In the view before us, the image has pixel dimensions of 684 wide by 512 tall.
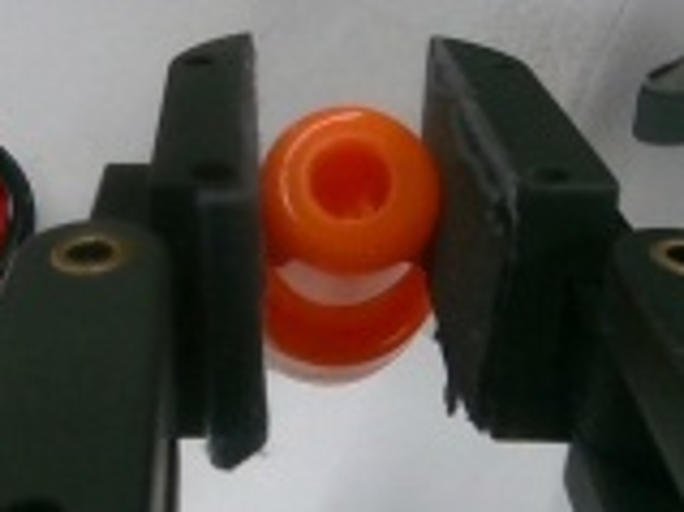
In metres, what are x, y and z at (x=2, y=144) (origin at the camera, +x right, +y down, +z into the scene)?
(-0.088, -0.029, 0.235)

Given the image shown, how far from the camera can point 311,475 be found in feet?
0.653

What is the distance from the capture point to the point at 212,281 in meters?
0.085

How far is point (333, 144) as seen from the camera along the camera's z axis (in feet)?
0.345

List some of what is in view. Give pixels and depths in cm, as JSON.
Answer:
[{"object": "single orange stamp", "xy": [350, 225], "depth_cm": 10.4}]

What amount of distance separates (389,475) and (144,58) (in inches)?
5.39

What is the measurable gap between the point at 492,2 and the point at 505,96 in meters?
0.220

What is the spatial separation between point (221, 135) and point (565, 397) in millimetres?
42

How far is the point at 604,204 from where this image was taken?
8.7 centimetres

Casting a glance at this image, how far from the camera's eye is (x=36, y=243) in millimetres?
80

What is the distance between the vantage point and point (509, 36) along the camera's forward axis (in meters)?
0.300

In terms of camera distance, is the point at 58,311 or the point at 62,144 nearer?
the point at 58,311

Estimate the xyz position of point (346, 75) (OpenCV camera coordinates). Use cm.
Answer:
(0.1, -5.4, 27.5)

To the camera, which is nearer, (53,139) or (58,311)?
(58,311)

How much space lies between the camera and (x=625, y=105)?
291 mm

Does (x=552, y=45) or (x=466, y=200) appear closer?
(x=466, y=200)

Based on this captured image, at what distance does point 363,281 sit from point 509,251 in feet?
0.081

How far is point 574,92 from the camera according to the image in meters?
0.289
